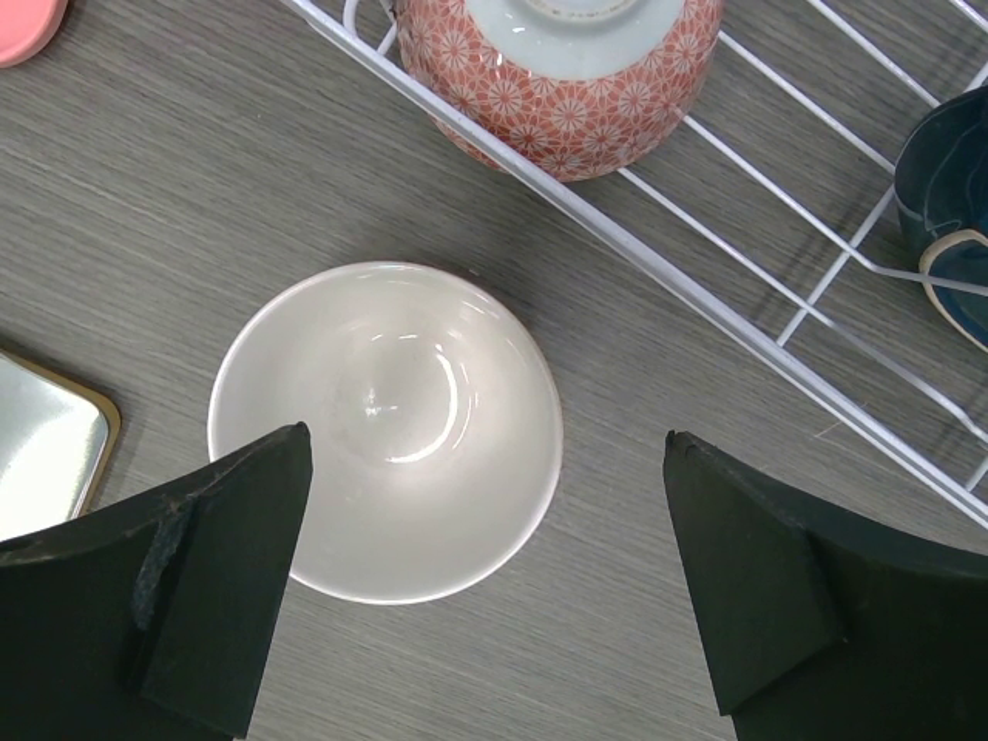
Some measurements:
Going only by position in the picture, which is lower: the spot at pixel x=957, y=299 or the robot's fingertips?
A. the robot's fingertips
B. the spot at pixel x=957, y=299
A
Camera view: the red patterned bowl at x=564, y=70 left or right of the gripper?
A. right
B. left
A
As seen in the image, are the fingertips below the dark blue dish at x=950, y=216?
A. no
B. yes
B
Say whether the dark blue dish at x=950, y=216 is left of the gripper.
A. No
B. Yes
A
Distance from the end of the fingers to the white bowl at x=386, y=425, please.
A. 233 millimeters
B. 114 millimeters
B
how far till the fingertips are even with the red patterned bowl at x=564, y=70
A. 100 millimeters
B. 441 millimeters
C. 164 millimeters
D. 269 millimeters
A
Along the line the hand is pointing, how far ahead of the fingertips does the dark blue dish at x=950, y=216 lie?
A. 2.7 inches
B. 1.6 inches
A
